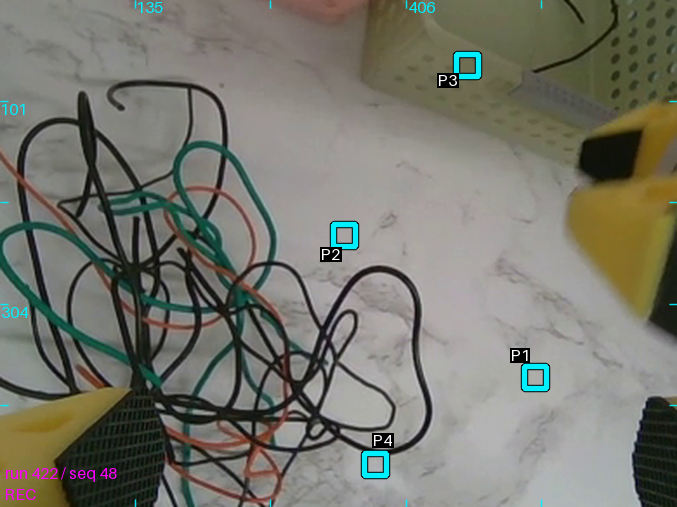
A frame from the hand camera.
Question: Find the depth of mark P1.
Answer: 41.9 centimeters

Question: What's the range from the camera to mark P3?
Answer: 33.4 centimeters

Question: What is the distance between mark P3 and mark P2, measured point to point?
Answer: 11.3 centimeters

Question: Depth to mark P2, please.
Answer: 37.6 centimeters

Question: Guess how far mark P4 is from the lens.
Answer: 35.9 centimeters

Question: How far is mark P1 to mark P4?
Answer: 12.4 centimeters

